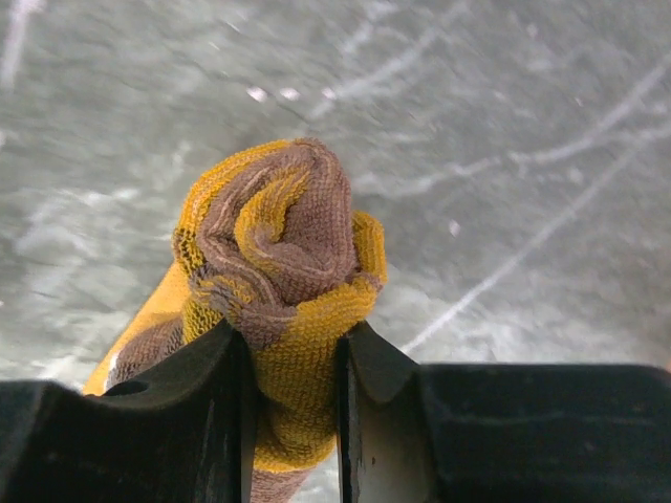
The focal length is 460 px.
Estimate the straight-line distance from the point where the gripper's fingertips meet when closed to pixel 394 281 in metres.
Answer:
0.056

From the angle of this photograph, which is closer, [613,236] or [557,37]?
[557,37]

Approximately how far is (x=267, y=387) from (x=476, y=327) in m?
0.129

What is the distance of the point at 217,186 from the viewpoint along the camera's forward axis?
0.124m

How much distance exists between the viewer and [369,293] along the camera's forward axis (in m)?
0.119

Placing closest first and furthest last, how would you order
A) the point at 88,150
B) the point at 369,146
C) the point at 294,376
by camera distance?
the point at 294,376 < the point at 88,150 < the point at 369,146

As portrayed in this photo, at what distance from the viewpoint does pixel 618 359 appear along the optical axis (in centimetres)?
24.5

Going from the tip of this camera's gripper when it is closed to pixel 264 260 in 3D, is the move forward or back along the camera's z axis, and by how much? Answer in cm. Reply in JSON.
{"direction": "back", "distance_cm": 3.6}

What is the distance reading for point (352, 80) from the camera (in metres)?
0.152

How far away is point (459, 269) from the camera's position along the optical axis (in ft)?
0.645

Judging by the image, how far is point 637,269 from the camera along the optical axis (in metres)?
0.220

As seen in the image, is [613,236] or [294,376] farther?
[613,236]

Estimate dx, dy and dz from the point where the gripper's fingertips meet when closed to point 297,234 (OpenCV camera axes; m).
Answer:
(0.002, -0.023, -0.030)

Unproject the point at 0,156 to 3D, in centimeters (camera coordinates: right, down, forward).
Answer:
(-10.6, -3.0, 13.8)

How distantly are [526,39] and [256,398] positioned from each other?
148mm

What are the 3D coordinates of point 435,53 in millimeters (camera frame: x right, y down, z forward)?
(34, -67, 155)

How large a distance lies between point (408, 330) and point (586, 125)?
110 mm

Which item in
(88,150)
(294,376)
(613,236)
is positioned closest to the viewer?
(294,376)

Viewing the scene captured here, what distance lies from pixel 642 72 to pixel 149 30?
0.177m

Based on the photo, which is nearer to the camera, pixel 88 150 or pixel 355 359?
pixel 355 359

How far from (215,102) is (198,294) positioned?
0.218 ft

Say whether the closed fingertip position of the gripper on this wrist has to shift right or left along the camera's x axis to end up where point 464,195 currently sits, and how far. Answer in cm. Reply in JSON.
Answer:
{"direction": "right", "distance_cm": 6.3}

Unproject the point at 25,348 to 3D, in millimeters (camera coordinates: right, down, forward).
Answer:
(-118, 37, 168)

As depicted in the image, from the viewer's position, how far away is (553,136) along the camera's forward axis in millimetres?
179

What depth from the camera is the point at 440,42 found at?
153 millimetres

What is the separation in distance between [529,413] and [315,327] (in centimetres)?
7.7

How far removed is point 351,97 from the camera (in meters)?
0.155
